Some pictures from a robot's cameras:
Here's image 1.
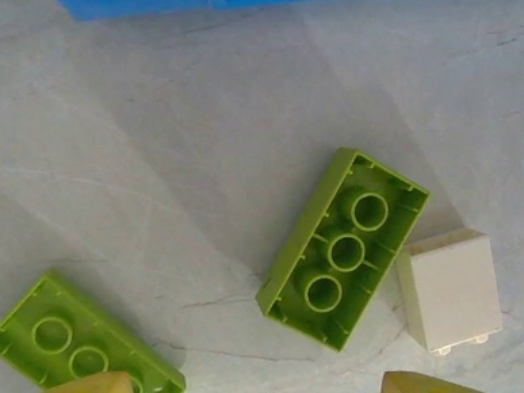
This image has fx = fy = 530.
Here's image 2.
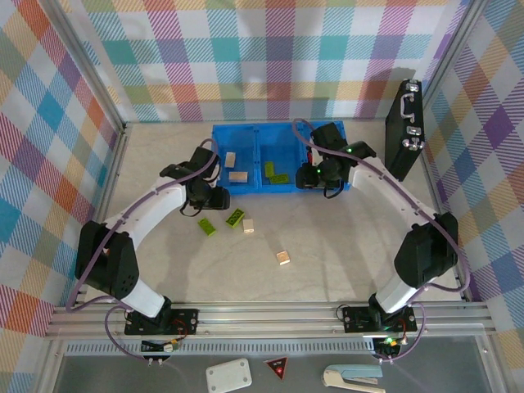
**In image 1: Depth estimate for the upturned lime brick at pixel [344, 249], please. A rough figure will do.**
around 0.19 m

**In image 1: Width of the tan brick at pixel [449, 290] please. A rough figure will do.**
around 0.04 m

